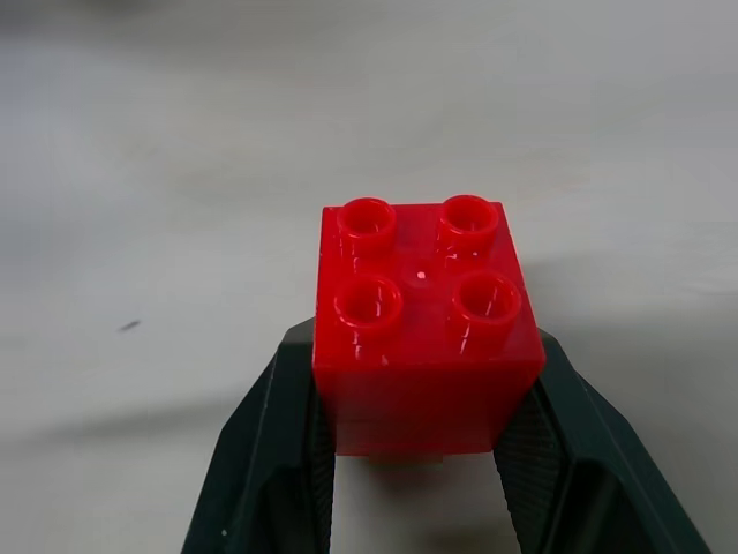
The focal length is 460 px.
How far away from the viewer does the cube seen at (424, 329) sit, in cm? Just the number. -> 6.4
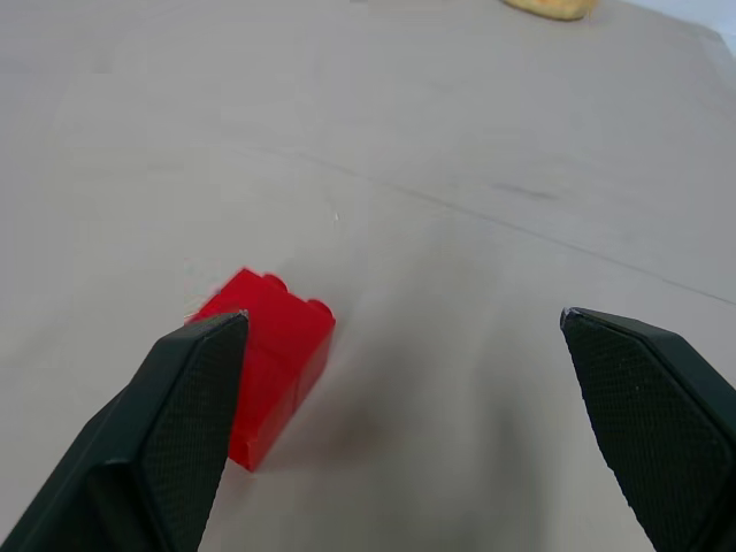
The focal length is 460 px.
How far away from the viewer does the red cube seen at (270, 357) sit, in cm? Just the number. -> 10.6
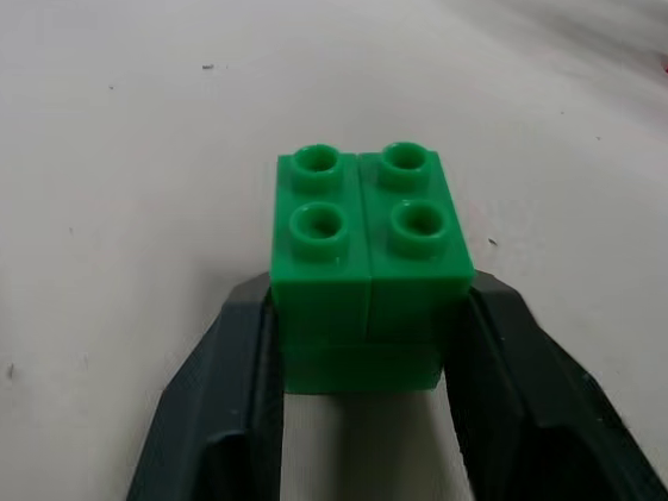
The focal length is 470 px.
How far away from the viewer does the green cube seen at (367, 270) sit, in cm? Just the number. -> 7.4
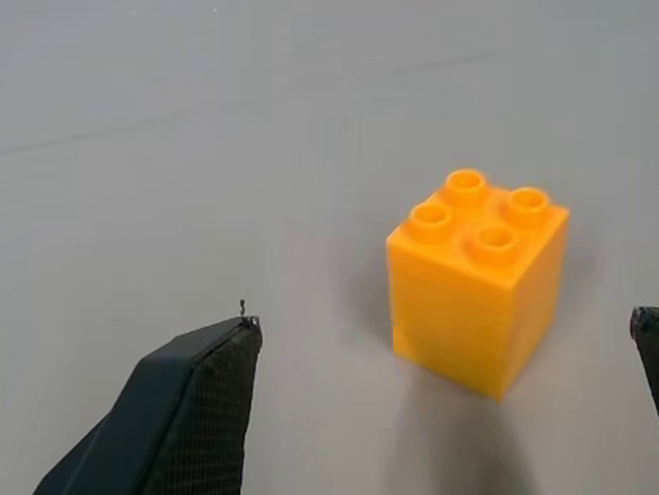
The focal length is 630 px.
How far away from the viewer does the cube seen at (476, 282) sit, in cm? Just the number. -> 13.6
